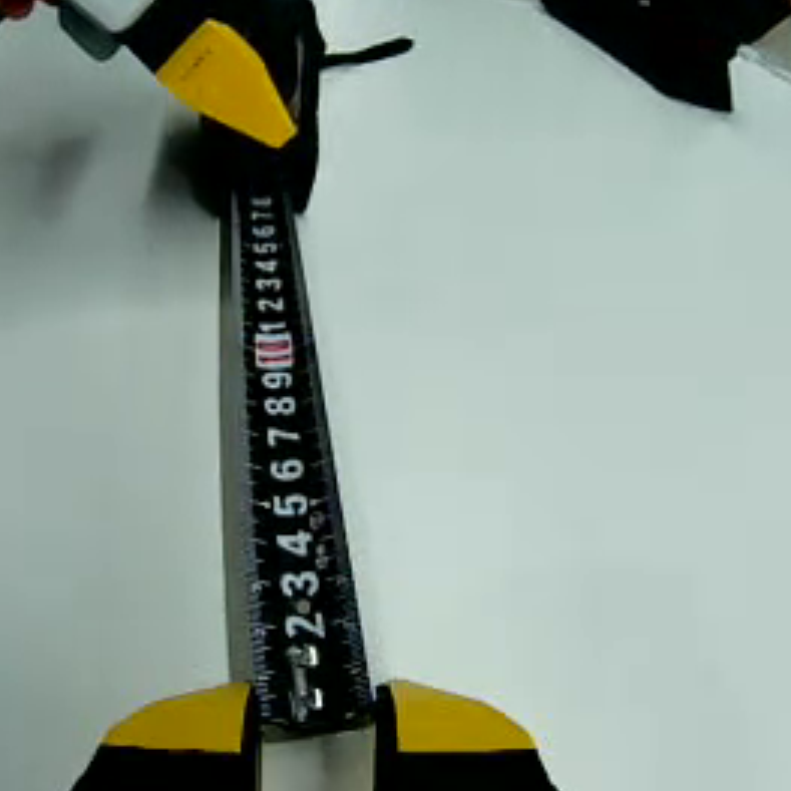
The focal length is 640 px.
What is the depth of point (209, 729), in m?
0.084
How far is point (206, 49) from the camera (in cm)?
19.0
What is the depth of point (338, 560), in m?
0.132
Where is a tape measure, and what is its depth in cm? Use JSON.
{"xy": [302, 612], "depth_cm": 12.2}
